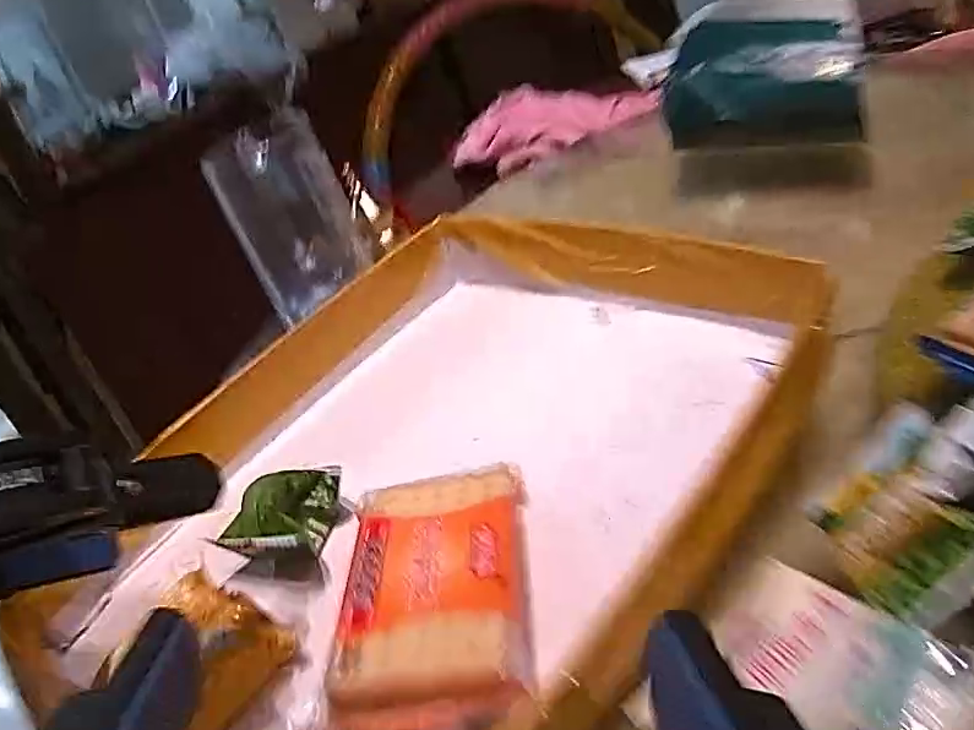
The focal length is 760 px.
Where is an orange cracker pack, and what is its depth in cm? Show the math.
Position in the image: (440, 590)
Endpoints: (338, 611), (528, 602)
Apparent size = √((528 − 338)² + (611 − 602)²) = 190 px
True size ≈ 5.8 cm
Distance from the camera = focal length × true size / apparent size = 760 × 5.8 / 190 = 23.2 cm
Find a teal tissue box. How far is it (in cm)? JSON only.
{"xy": [765, 76], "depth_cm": 41.7}
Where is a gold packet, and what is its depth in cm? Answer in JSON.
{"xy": [219, 652], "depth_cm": 24.4}
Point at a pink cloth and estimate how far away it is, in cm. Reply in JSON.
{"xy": [544, 119], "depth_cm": 63.1}
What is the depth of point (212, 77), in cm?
119.0
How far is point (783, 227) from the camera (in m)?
0.424
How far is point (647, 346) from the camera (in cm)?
32.8
